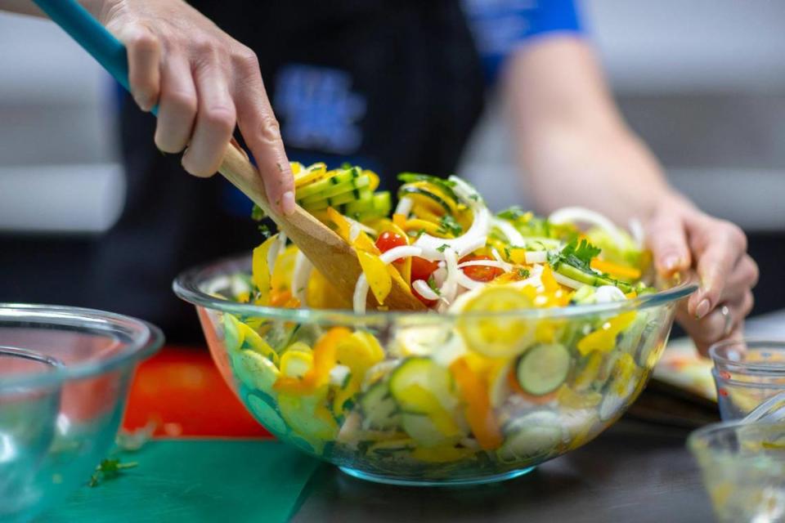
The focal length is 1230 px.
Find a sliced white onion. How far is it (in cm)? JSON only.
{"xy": [470, 234], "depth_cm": 67.7}
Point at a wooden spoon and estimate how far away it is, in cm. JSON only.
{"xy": [311, 237], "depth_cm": 64.8}
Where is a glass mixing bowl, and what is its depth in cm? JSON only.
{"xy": [431, 379], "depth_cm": 58.1}
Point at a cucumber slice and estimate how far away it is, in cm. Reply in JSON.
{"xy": [590, 278], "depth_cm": 65.3}
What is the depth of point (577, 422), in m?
0.61
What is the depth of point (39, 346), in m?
0.64
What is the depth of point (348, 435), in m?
0.61
